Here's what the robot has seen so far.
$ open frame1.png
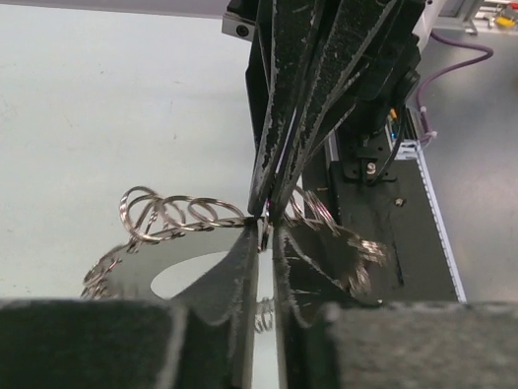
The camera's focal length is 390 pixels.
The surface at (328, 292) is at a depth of 3.4 in.
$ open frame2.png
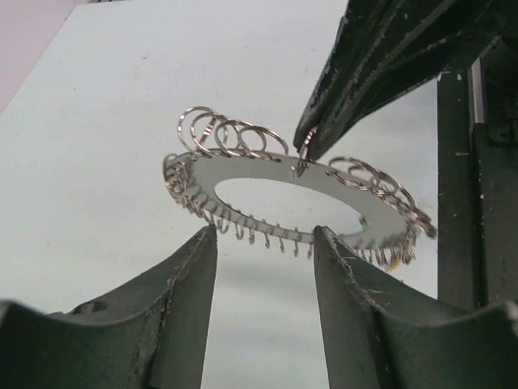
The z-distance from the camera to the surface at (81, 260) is 18.7 in.
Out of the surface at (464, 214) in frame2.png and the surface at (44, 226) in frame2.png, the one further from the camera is the surface at (44, 226) in frame2.png.
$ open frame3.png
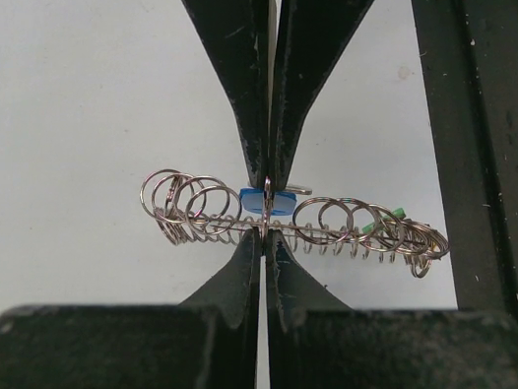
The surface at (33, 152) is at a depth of 20.0 in.
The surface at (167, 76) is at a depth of 17.5 in.
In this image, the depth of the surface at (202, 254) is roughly 15.3 in.
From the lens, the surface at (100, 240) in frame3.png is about 17.4 in away.
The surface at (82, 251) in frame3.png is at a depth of 17.7 in.
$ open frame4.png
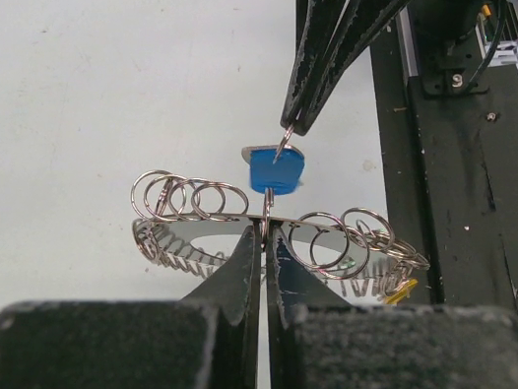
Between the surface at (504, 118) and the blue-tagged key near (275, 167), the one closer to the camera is the blue-tagged key near (275, 167).
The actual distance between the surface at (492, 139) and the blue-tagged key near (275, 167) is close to 13.1 in.
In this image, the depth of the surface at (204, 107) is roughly 18.5 in.
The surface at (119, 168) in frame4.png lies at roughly 18.0 in from the camera.
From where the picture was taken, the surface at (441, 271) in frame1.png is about 16.9 in away.
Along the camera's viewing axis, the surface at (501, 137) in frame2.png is 16.5 in out.
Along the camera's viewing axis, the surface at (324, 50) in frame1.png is 4.8 in out.
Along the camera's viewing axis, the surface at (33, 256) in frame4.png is 17.0 in out.
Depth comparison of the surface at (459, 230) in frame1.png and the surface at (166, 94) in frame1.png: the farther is the surface at (166, 94) in frame1.png.
